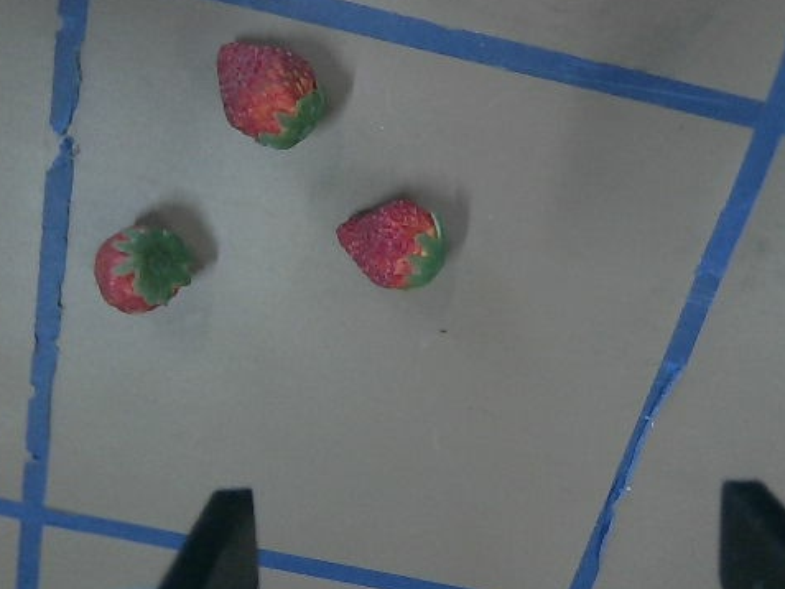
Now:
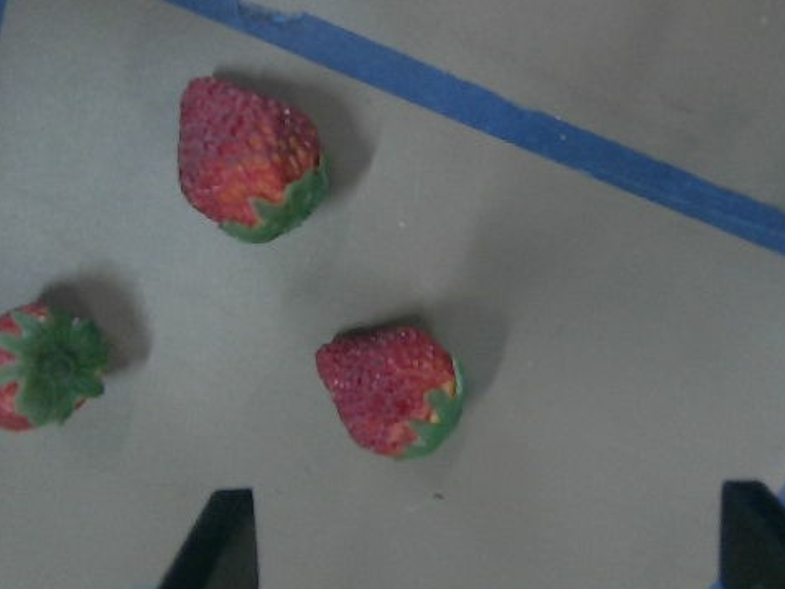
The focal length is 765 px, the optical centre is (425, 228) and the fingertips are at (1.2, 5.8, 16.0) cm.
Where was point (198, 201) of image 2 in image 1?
[240, 122]
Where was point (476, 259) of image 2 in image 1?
[438, 144]
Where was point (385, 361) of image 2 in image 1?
[384, 219]
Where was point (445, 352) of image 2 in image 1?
[426, 212]
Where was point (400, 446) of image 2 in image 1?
[404, 277]
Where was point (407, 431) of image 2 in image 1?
[407, 265]
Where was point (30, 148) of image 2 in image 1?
[115, 116]
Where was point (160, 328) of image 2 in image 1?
[223, 233]
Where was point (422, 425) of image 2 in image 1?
[416, 258]
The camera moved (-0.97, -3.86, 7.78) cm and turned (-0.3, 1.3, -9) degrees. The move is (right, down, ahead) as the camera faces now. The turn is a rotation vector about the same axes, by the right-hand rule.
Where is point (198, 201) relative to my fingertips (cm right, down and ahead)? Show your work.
In image 1: (240, 122)
Lens distortion: small
Corrected for the turn = (240, 122) rotated by (0.3, -1.3, 9) degrees = (241, 88)
Parallax in y = 88 − 201 = -113 px
Pixels from centre = 88 − 228 = -140 px
Depth = (focal length × move down − pixels from centre × move ahead) ÷ parallax = (765 × (-3.86) − (-140) × 7.78) ÷ (-113) = (-2952.9 − (-1089.2)) ÷ (-113) = -1863.7 ÷ (-113) = 16.5 cm
Right of the camera = (x − centre x) × depth ÷ focal length = (198 − 425) × 16.5 ÷ 765 = -4.9 cm
Down from the camera = (y − centre y) × depth ÷ focal length = (201 − 228) × 16.5 ÷ 765 = -0.6 cm
Offset = (right, down, depth) − fingertips = (-4.9, -0.6, 16.5) − (1.2, 5.8, 16.0) = (-6.1, -6.4, 0.5) cm
Between the fingers? no
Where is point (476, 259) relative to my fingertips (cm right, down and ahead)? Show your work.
In image 1: (438, 144)
Lens distortion: small
Corrected for the turn = (438, 144) rotated by (0.3, -1.3, 9) degrees = (434, 142)
Parallax in y = 142 − 259 = -117 px
Pixels from centre = 142 − 228 = -86 px
Depth = (focal length × move down − pixels from centre × move ahead) ÷ parallax = (765 × (-3.86) − (-86) × 7.78) ÷ (-117) = (-2952.9 − (-669.08)) ÷ (-117) = -2283.82 ÷ (-117) = 19.5 cm
Right of the camera = (x − centre x) × depth ÷ focal length = (476 − 425) × 19.5 ÷ 765 = 1.3 cm
Down from the camera = (y − centre y) × depth ÷ focal length = (259 − 228) × 19.5 ÷ 765 = 0.8 cm
Offset = (right, down, depth) − fingertips = (1.3, 0.8, 19.5) − (1.2, 5.8, 16.0) = (0.1, -5.0, 3.5) cm
Between the fingers? no
